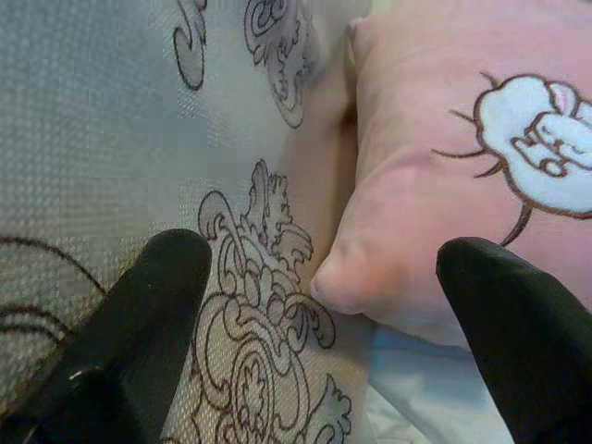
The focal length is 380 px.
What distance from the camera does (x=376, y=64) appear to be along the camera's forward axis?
0.882ft

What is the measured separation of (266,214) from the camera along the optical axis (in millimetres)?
191

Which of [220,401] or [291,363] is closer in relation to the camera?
[220,401]

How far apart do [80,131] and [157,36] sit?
4.0cm

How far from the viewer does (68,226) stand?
0.266 ft

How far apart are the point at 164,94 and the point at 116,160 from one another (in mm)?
29

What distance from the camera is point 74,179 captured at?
3.28 inches

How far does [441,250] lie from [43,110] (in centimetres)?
10.2

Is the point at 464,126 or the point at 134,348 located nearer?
the point at 134,348

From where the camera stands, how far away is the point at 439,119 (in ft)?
0.623

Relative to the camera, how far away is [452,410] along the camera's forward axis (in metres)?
0.198

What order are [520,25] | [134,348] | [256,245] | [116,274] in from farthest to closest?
[520,25]
[256,245]
[116,274]
[134,348]

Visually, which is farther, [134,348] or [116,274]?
[116,274]

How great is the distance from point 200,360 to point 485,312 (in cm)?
8.1

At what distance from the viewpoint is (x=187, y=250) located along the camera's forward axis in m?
0.089

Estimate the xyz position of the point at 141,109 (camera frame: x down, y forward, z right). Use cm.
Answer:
(-3.1, 10.3, -4.3)

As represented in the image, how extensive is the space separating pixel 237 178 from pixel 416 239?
0.082 metres

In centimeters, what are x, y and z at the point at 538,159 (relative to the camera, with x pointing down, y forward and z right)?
(-2.8, 17.0, 10.9)

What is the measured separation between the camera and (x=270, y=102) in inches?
8.51

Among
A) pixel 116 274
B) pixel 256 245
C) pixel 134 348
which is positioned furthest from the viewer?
pixel 256 245

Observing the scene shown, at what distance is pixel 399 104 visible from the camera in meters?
0.210

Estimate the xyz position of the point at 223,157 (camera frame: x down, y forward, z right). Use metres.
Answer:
(-0.026, 0.153, -0.030)

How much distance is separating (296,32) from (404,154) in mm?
125
